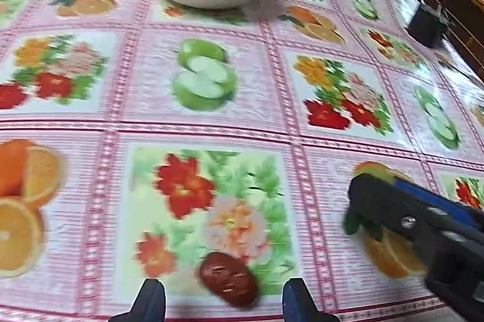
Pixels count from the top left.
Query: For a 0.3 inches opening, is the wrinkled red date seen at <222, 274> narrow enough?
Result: No
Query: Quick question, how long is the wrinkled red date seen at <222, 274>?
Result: Roughly 1.2 inches
